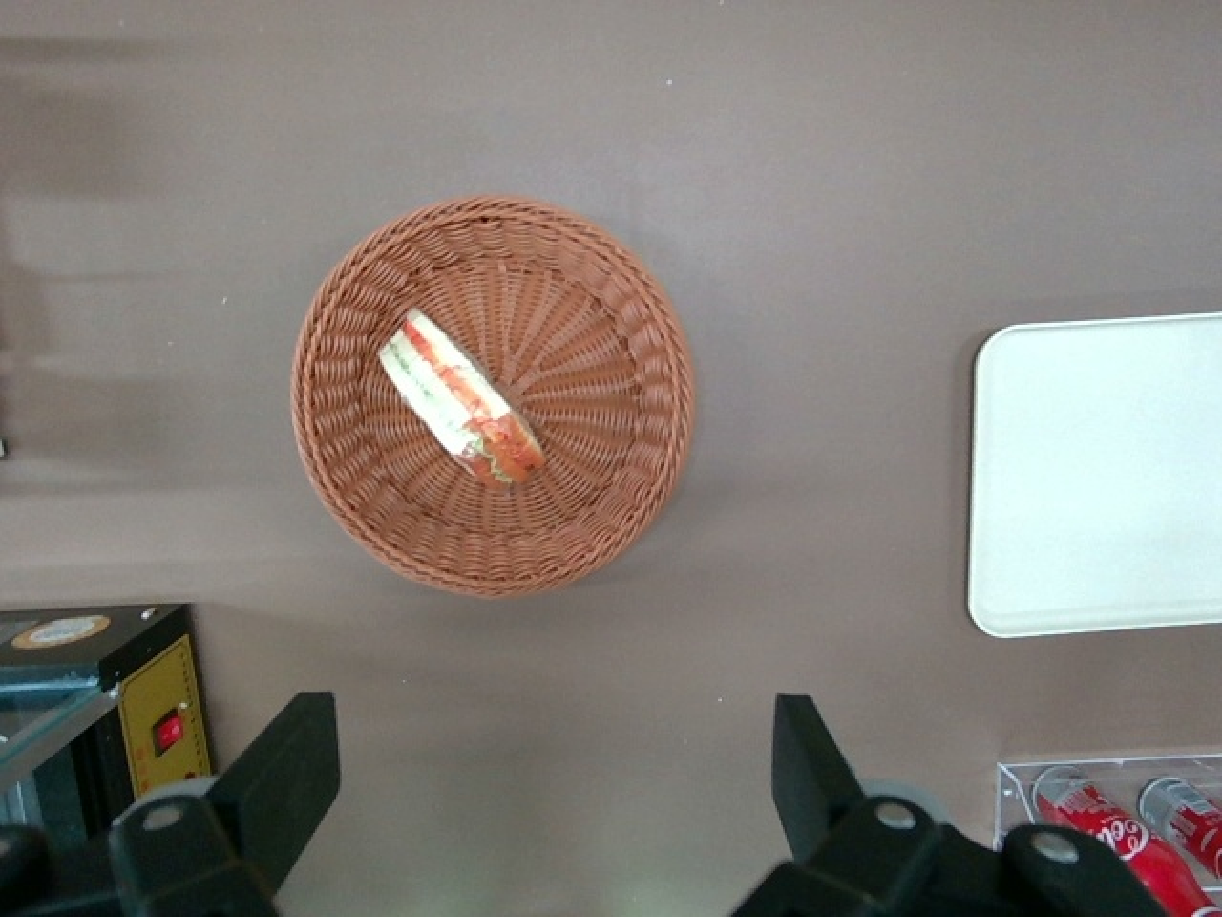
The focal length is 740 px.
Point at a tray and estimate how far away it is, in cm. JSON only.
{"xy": [1100, 478], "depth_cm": 61.9}
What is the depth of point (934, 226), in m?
0.581
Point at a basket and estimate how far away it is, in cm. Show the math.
Pixel: (613, 365)
Opposite edges: (291, 397), (694, 397)
Apparent span = 694 - 291 = 403 px
Real span ≈ 29.4 cm
Depth = focal length · real span / apparent span = 740 · 29.4 / 403 = 54.0 cm
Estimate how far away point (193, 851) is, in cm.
9.7
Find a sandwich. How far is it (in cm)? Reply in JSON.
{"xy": [463, 400], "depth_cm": 48.7}
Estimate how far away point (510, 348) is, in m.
0.580
